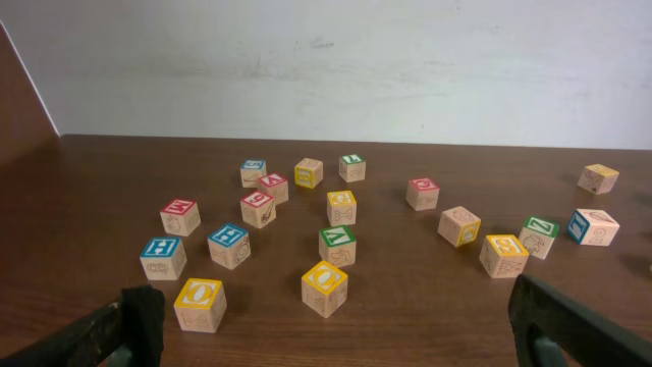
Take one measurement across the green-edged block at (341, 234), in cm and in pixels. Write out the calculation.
Real span ~ 3.1 cm
Edge pixels: (323, 238), (352, 233)
Span in pixels = sqrt((352 - 323)**2 + (238 - 233)**2) = 29 px
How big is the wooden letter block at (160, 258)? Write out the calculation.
Real span ~ 4.1 cm
Edge pixels: (141, 258), (185, 258)
Span in pixels = 185 - 141 = 44 px
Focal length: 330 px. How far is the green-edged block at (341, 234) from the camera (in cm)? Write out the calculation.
Depth = focal length * real span / span in pixels = 330 * 3.1 / 29 = 35.3 cm
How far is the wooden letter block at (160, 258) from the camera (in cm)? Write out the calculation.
Depth = focal length * real span / span in pixels = 330 * 4.1 / 44 = 30.7 cm
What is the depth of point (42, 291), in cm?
31.7
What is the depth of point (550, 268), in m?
0.347
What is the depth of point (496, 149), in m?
0.610
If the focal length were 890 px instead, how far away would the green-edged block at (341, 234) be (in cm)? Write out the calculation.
Depth = focal length * real span / span in pixels = 890 * 3.1 / 29 = 95.1 cm
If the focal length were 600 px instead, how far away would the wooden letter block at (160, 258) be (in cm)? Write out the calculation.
Depth = focal length * real span / span in pixels = 600 * 4.1 / 44 = 55.9 cm
